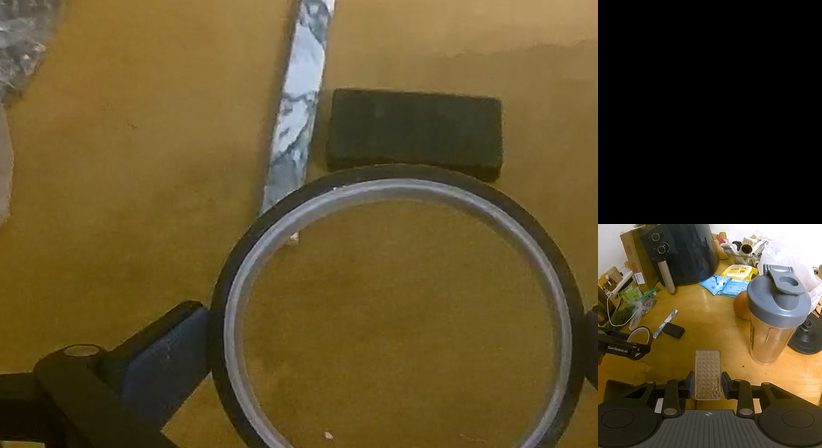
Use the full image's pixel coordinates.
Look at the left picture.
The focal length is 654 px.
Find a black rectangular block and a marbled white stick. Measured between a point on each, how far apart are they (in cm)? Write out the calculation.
Black rectangular block: at (415, 136), depth: about 25.2 cm
Marbled white stick: at (301, 97), depth: about 26.4 cm
Difference in the image plane: about 4.9 cm
Depth difference = 26.4 - 25.2 = 1.2 cm
Straight-line distance = sqrt(difference in the image plane^2 + depth difference^2) = sqrt(4.9^2 + 1.2^2) = 5.0 cm
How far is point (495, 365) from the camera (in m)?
0.231
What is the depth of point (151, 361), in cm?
11.1
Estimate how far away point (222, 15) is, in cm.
29.4
